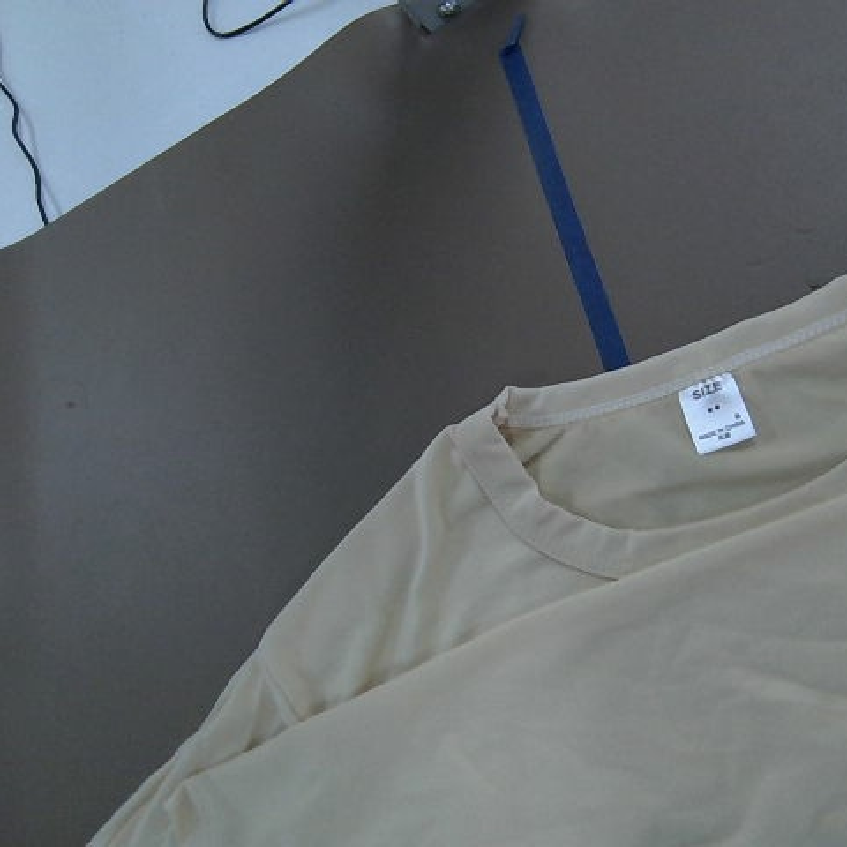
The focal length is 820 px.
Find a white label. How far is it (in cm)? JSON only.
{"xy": [715, 413], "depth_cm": 28.9}
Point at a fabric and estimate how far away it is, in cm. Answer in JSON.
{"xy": [595, 634], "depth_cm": 28.8}
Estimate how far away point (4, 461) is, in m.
0.44
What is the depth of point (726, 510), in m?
0.28
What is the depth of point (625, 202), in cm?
32.6
